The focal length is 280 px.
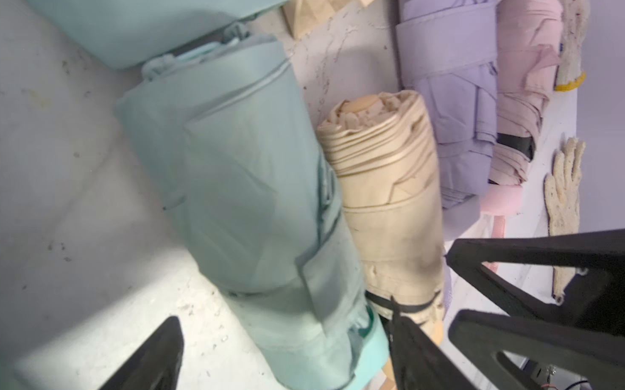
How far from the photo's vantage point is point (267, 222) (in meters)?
0.096

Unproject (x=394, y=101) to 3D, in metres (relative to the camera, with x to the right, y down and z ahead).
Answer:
(0.038, -0.042, 0.135)

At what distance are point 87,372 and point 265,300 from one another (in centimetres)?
6.7

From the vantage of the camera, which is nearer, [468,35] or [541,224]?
[468,35]

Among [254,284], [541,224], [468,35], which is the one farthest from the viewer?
[541,224]

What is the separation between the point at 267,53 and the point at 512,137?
21.7 cm

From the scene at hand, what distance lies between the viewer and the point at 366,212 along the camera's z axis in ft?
0.427

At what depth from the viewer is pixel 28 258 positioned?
86 millimetres

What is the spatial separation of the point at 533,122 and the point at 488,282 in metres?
0.137

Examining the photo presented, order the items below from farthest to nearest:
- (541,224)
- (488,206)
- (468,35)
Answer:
1. (541,224)
2. (488,206)
3. (468,35)

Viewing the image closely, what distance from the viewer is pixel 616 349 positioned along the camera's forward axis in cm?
10.4

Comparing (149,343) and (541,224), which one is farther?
(541,224)

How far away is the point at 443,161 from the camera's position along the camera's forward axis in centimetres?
18.0

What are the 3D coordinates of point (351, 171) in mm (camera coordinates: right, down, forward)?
(16, -10, 125)

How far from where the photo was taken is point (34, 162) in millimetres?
83

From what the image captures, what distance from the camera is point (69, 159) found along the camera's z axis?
0.088 meters

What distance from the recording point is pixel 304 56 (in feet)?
0.452

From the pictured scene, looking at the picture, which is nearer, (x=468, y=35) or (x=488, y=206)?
(x=468, y=35)

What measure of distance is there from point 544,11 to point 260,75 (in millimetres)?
237

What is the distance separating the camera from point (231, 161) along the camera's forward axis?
0.284 ft

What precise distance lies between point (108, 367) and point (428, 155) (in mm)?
154

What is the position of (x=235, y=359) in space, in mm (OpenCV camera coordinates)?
(-37, 72, 137)

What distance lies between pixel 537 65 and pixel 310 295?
22.8 centimetres
